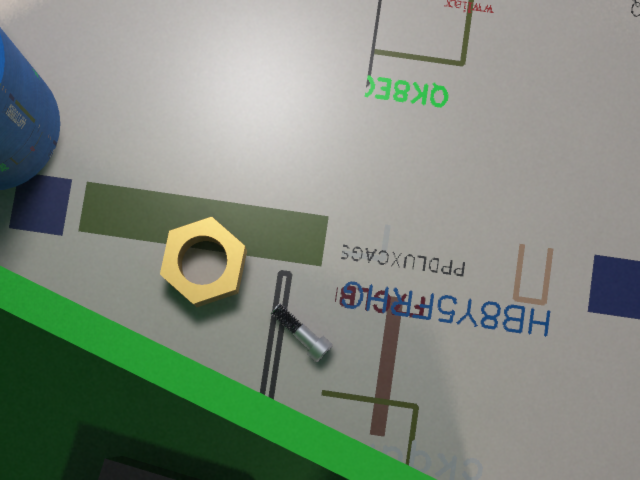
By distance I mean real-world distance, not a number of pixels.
Euclidean the point at x=31, y=389–the point at x=8, y=39:
18.3 cm.
the bolt at x=303, y=333 camera range:
67.3 cm.
distance camera to the nut at x=192, y=237:
66.9 cm.
